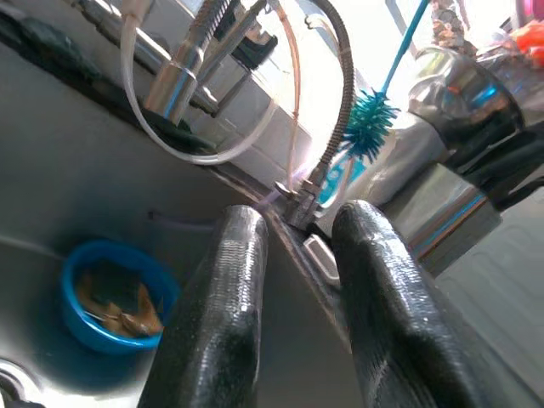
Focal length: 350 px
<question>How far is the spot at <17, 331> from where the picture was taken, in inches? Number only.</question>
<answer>13.3</answer>
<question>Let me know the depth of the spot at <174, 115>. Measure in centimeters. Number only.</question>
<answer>20.4</answer>
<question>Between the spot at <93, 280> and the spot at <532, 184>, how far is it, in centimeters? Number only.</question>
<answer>60.4</answer>
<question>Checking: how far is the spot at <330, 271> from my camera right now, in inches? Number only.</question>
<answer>17.7</answer>
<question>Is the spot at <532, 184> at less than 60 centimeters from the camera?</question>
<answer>yep</answer>
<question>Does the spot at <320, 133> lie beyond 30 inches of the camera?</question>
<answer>nope</answer>
